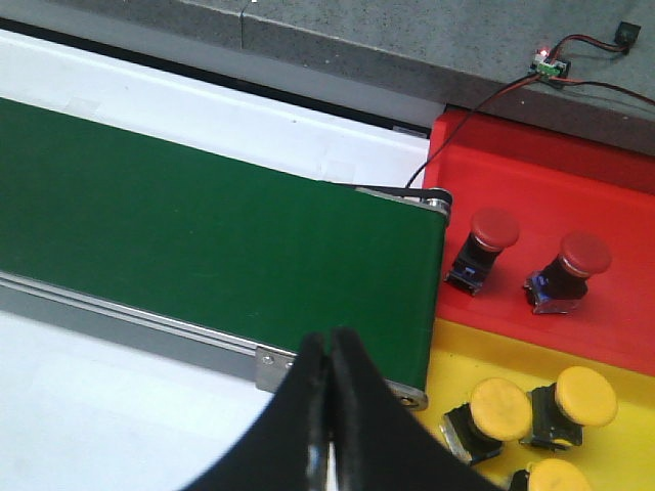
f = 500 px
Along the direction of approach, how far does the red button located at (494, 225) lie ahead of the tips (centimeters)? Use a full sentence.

Moving straight along its axis, the tool tip reaches the level of the red button located at (494, 225) after 27.0 cm.

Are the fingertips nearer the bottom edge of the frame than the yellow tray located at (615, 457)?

No.

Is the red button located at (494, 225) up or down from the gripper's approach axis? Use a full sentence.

For pointing at the red button located at (494, 225), the required vertical shift in the end effector's frame is down.

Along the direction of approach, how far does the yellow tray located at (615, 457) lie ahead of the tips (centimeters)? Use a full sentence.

Moving straight along its axis, the tool tip reaches the level of the yellow tray located at (615, 457) after 19.3 cm.

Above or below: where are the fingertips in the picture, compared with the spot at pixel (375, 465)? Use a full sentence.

The fingertips appear above the spot at pixel (375, 465) in the picture.

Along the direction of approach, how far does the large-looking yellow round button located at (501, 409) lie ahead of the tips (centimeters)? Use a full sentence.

Moving straight along its axis, the tool tip reaches the level of the large-looking yellow round button located at (501, 409) after 15.1 cm.

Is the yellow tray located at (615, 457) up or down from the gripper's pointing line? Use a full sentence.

For pointing at the yellow tray located at (615, 457), the required vertical shift in the gripper's own frame is down.

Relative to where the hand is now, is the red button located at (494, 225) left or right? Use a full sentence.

In this image, the red button located at (494, 225) sits on the gripper's right.

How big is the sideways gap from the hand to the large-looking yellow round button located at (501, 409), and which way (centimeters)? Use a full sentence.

Compared with the fingertips, the large-looking yellow round button located at (501, 409) sits off to the side by 10.2 cm right.

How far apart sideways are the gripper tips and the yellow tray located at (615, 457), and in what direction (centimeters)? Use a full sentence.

The horizontal offset in the image from the tool tip to the yellow tray located at (615, 457) is 20.8 cm right.

